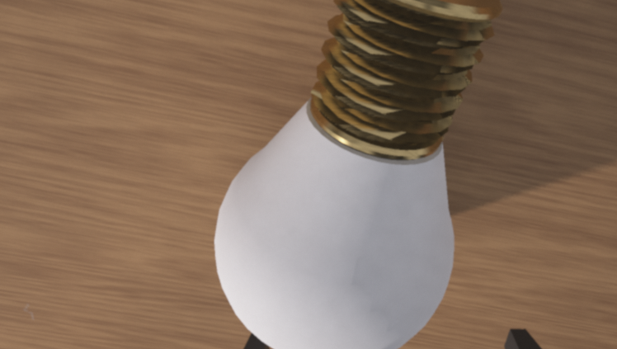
The bulb at (x=356, y=178) has a depth from the camera of 77 mm.
The 3D distance between the bulb at (x=356, y=178) and the surface at (x=101, y=102) comes to 74 mm.
The difference in camera distance, the surface at (x=245, y=341) minus the surface at (x=355, y=10), is 103 mm.
From the look of it, the surface at (x=101, y=102) is 117 mm from the camera.
